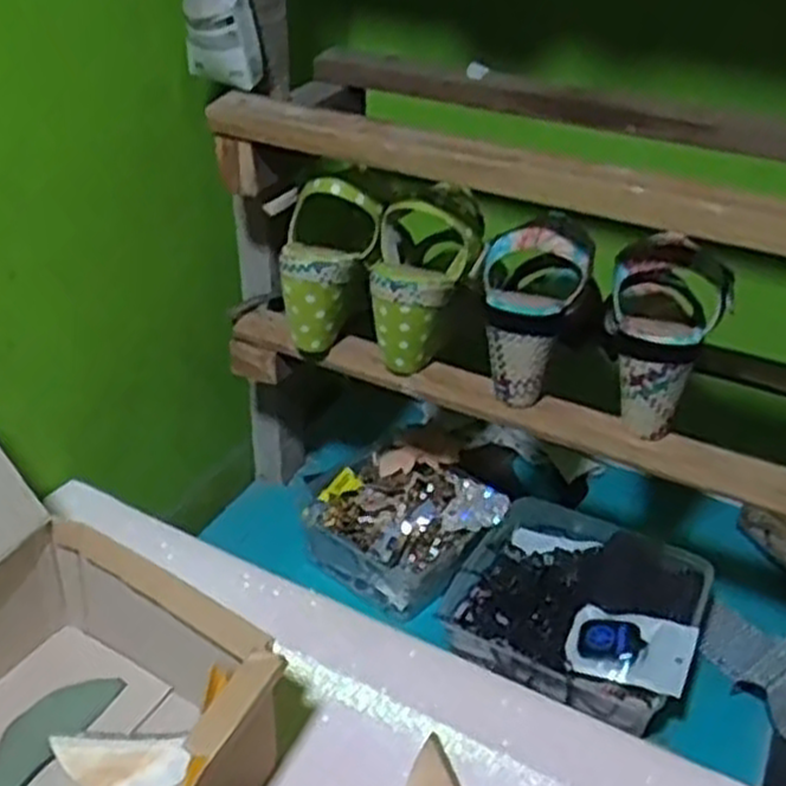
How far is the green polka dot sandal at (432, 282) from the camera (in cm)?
72.5
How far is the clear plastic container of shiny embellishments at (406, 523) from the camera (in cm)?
89.0
